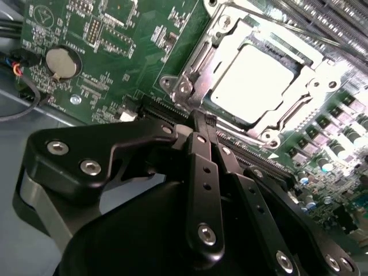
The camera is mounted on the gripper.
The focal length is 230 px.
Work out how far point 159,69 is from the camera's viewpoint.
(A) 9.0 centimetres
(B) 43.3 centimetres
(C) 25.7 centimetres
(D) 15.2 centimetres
(D) 15.2 centimetres
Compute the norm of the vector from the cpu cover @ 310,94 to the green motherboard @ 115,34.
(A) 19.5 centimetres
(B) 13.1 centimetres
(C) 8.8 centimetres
(B) 13.1 centimetres
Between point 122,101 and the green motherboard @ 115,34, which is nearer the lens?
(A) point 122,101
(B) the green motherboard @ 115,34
(B) the green motherboard @ 115,34
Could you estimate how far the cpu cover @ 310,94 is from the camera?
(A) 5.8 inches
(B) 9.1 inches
(A) 5.8 inches
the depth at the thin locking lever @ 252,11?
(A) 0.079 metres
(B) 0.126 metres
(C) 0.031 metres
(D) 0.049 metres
(B) 0.126 metres
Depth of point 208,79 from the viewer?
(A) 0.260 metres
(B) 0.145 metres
(B) 0.145 metres
